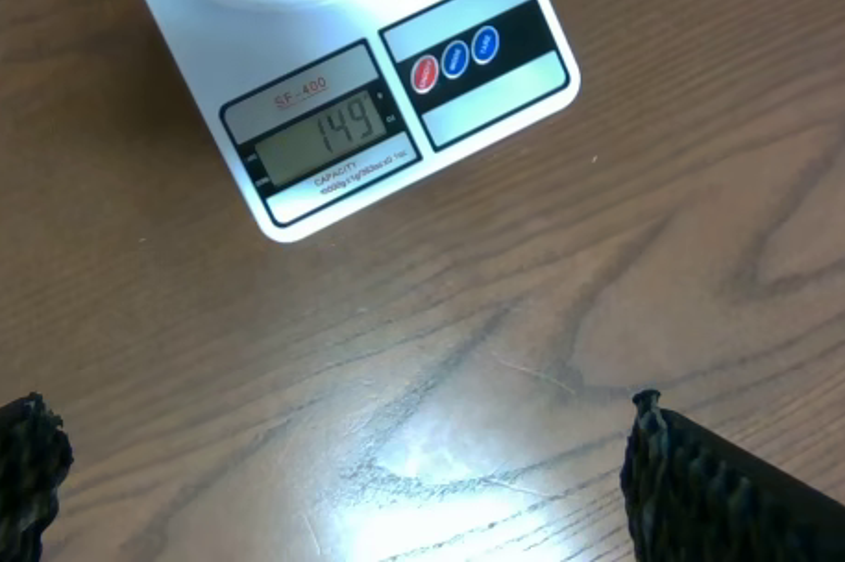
depth from camera for the scale display near x=342, y=126
Report lengths in centimeters.
24.9 centimeters.

Grasp planning: width of the scale display near x=342, y=126? Report lengths in centimeters.
2.0 centimeters.

